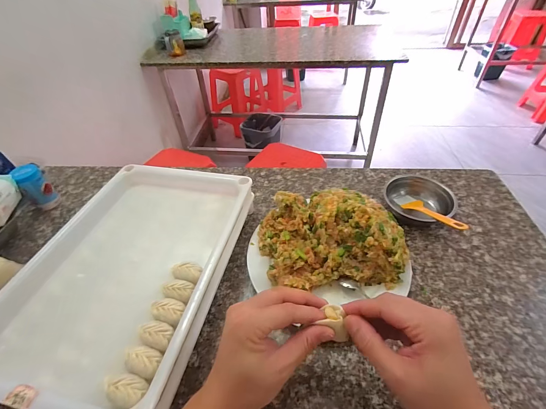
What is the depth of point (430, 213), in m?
0.486
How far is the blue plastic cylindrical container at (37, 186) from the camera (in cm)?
57.0
